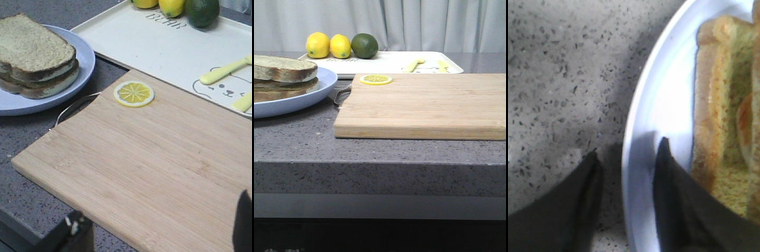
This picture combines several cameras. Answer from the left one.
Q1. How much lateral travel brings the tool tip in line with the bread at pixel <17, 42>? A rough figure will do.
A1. left: 20cm

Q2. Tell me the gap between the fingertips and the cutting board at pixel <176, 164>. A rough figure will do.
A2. about 27cm

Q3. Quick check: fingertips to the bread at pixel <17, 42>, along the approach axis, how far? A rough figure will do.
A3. about 39cm

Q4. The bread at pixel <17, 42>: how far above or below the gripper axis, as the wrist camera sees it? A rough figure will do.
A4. up: 4cm

